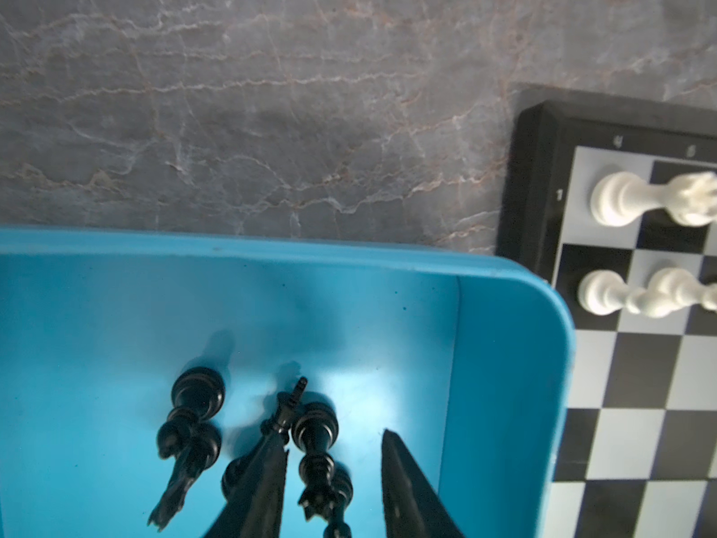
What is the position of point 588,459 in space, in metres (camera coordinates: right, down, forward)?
(0.100, 0.078, 0.138)

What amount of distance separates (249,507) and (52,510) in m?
0.123

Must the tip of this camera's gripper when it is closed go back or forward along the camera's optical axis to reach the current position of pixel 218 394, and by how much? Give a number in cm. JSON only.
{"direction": "forward", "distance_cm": 1.9}

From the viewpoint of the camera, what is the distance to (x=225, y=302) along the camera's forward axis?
0.114 meters

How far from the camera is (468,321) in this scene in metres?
0.124

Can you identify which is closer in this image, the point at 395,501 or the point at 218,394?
the point at 395,501

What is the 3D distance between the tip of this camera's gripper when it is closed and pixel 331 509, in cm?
2.8

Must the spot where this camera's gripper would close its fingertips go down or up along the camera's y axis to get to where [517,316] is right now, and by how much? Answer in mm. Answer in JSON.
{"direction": "up", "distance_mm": 39}

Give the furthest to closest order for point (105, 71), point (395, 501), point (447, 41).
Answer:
point (447, 41)
point (105, 71)
point (395, 501)

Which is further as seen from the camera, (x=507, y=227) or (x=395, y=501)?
(x=507, y=227)

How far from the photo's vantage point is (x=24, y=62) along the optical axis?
9.4 centimetres

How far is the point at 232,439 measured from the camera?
0.400ft

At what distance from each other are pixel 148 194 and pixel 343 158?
7.4 centimetres

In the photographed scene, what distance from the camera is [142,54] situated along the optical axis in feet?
0.328

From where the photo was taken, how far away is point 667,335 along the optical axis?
5.35 inches

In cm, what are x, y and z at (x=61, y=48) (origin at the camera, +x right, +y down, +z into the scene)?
(-10.1, -7.0, 9.5)

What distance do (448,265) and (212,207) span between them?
89 mm

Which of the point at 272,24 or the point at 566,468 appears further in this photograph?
the point at 566,468

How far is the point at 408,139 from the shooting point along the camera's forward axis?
12.2 cm

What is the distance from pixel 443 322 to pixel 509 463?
52mm

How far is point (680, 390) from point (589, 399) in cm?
4.4

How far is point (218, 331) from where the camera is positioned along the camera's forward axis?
11.5cm

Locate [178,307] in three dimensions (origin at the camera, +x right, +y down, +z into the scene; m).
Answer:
(-0.070, 0.014, 0.111)

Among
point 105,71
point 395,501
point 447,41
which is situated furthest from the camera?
point 447,41

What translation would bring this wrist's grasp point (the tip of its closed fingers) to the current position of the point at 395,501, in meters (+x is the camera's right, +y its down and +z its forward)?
(0.017, 0.002, -0.018)

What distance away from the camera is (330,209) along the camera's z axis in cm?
11.9

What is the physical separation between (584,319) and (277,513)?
129mm
